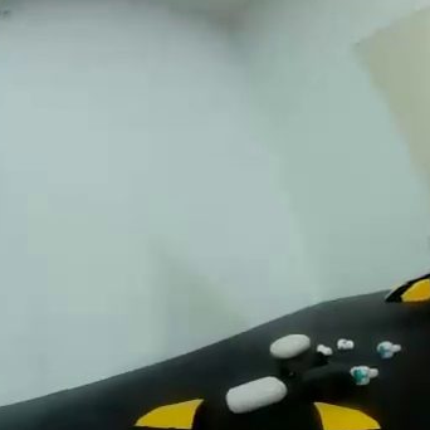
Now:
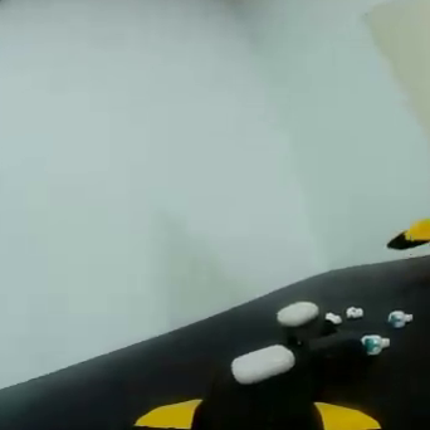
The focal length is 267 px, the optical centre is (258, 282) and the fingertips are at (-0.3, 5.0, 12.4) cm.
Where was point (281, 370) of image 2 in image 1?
[273, 400]
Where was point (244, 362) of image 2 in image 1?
[237, 393]
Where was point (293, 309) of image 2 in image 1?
[286, 342]
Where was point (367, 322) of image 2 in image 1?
[357, 353]
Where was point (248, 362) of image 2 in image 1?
[241, 393]
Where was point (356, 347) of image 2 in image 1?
[346, 378]
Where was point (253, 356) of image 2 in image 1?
[246, 387]
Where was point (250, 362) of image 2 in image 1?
[244, 393]
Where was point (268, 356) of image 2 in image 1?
[261, 386]
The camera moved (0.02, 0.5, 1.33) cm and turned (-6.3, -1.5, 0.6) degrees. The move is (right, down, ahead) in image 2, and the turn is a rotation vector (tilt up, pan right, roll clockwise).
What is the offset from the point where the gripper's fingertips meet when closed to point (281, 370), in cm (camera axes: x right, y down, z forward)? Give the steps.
Same point in image 1: (273, 400)
Lens distortion: small
Corrected for the turn = (273, 400) rotated by (6.3, 1.5, -0.6) degrees = (280, 366)
Parallax in y = 366 - 370 = -4 px, too small to triangulate
Depth ≈ 23.0 cm
Right of the camera ≈ 2.0 cm
Down from the camera ≈ 7.9 cm
Offset = (right, down, depth) - fingertips = (2.0, 7.9, 23.0) - (-0.3, 5.0, 12.4) = (2.3, 2.9, 10.6) cm
Between the fingers? no
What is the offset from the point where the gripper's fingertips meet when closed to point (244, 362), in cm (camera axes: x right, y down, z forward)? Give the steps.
Same point in image 1: (237, 393)
Lens distortion: small
Corrected for the turn = (237, 393) rotated by (6.3, 1.5, -0.6) degrees = (246, 360)
Parallax in x = 246 - 244 = 2 px, too small to triangulate
Depth ≈ 23.8 cm
Right of the camera ≈ -1.3 cm
Down from the camera ≈ 7.4 cm
Offset = (right, down, depth) - fingertips = (-1.3, 7.4, 23.8) - (-0.3, 5.0, 12.4) = (-1.0, 2.4, 11.4) cm
Between the fingers? no
